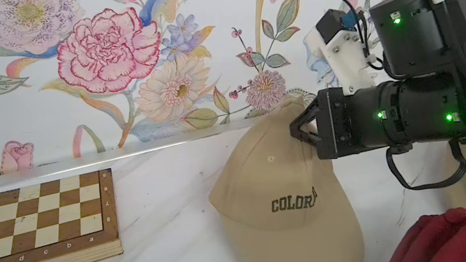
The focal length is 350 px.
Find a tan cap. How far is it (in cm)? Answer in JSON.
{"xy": [278, 197], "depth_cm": 42.7}
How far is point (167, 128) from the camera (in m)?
0.64
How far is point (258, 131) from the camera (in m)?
0.45
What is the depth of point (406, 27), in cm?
26.7
